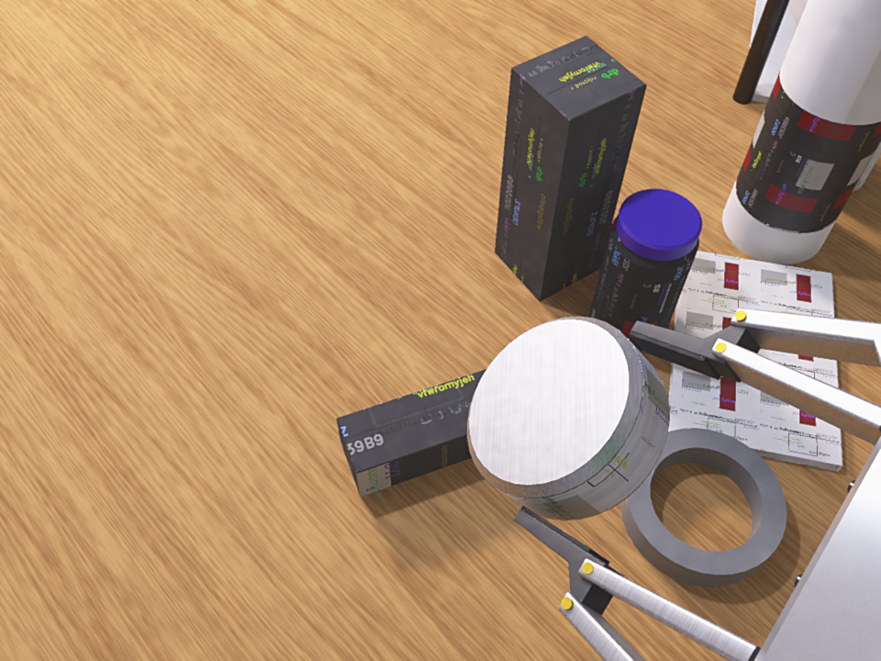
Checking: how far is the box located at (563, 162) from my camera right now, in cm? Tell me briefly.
Roughly 58.2 cm from the viewpoint.
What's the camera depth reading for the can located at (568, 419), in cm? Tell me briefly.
About 35.0 cm.
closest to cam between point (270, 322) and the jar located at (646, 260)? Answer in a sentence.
The jar located at (646, 260) sits closer.
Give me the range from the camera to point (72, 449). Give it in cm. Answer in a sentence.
I'd say 62.9 cm.
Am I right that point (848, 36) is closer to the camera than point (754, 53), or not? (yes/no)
Yes.
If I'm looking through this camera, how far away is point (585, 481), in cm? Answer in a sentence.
That's 33.6 cm.
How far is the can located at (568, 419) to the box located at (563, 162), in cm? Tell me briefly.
Around 27.8 cm, point to point.
